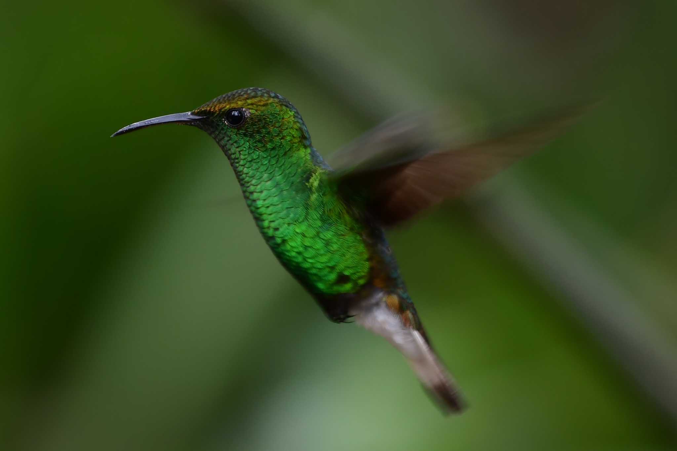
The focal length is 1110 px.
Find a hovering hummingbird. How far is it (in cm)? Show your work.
Location: (353, 206)
Edge pixels: (197, 108), (461, 399)
Apparent size = √((461 − 197)² + (399 − 108)²) = 393 px
Physical size ≈ 6.8 cm
Depth = focal length × physical size / apparent size = 1110 × 6.8 / 393 = 19.2 cm
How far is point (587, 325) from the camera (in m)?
0.250
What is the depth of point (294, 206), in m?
0.192
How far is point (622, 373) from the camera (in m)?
0.245
